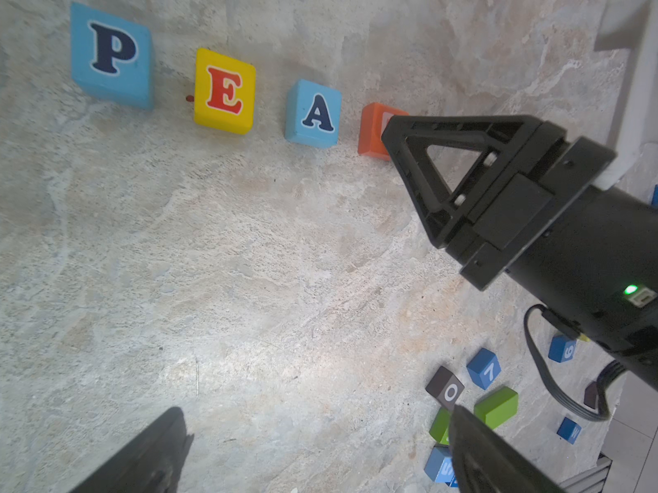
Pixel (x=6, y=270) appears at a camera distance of 12.4 cm.
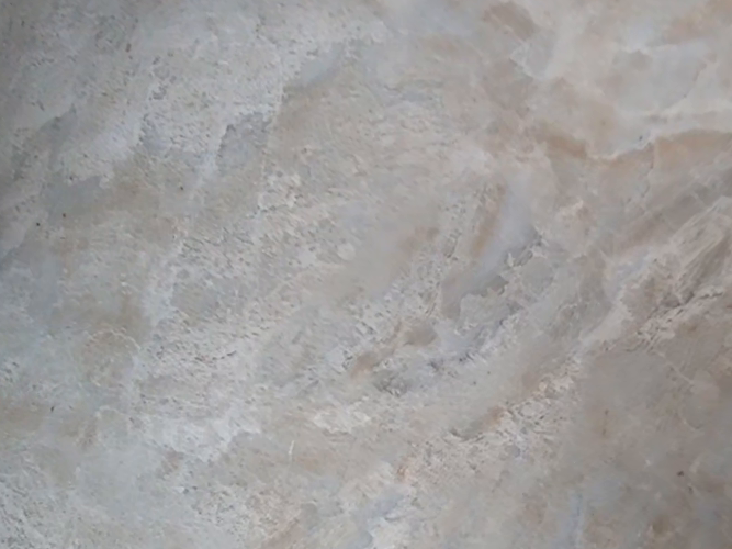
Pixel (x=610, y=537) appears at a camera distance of 15.6 cm.
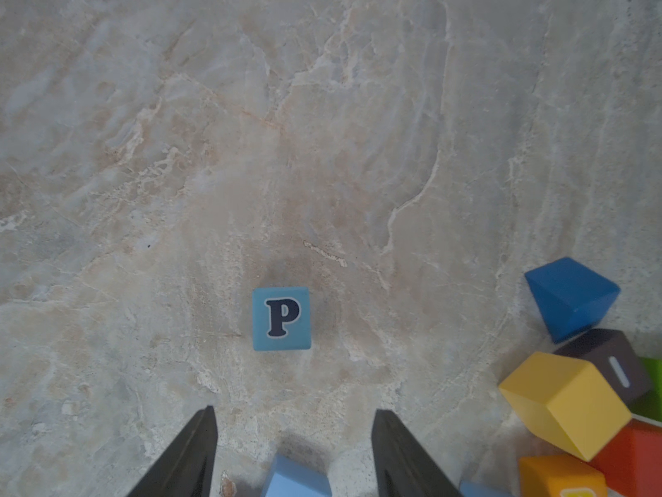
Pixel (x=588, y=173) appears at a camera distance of 20.2 cm.
